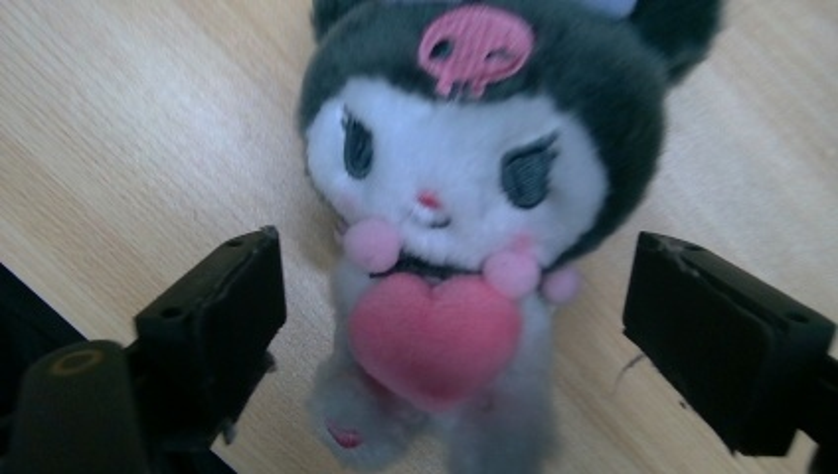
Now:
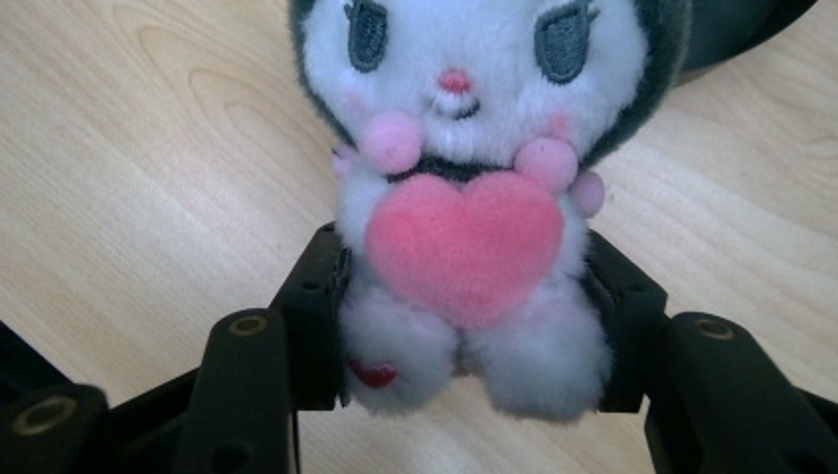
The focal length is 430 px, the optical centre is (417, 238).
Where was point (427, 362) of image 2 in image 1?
moved
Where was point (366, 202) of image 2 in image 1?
moved
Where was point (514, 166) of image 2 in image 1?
moved
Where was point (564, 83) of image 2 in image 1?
moved
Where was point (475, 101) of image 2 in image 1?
moved
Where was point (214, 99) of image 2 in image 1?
out of view
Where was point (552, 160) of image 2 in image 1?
moved
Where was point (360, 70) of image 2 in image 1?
moved
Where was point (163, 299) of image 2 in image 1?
[115, 128]
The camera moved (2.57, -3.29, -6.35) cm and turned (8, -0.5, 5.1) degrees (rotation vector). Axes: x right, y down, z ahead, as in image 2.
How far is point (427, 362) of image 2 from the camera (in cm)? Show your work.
Match in image 1: it moved, so can't triangulate
Estimated depth ≈ 7.7 cm
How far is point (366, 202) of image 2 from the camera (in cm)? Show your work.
Match in image 1: it moved, so can't triangulate
Estimated depth ≈ 8.3 cm
